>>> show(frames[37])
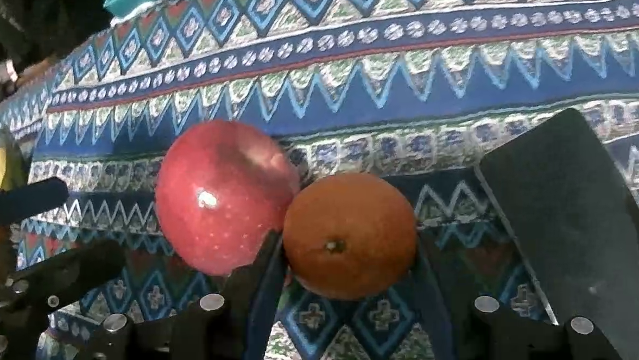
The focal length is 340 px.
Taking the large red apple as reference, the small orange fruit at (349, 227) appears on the right side in the photo.
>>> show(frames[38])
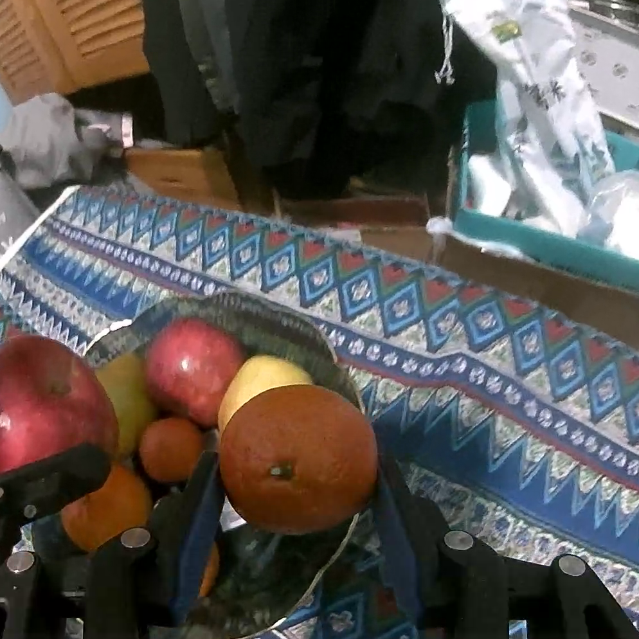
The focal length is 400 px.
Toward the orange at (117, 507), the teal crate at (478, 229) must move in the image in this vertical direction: down.
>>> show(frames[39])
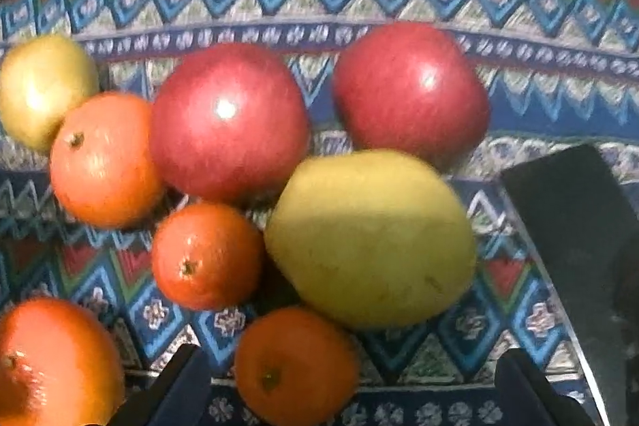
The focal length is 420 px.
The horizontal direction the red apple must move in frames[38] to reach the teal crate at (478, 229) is right.
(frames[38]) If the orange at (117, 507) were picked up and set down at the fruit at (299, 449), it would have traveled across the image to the right.
